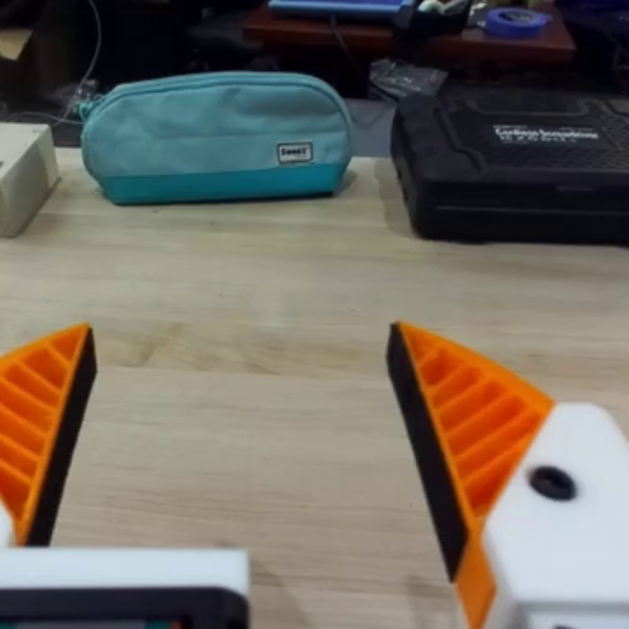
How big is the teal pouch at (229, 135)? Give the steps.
Physical span ≈ 23.4 cm
Edge pixels: (82, 143), (349, 130)
Span in pixels = √((349 - 82)² + (143 - 130)²) = 267 px
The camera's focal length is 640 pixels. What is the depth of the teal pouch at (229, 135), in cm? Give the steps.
Depth = focal length × physical span / span in pixels = 640 × 23.4 / 267 = 56.1 cm
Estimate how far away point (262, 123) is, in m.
0.551
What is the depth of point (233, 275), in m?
0.486
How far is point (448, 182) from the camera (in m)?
0.489
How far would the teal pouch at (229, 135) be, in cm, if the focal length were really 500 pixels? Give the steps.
Depth = focal length × physical span / span in pixels = 500 × 23.4 / 267 = 43.8 cm
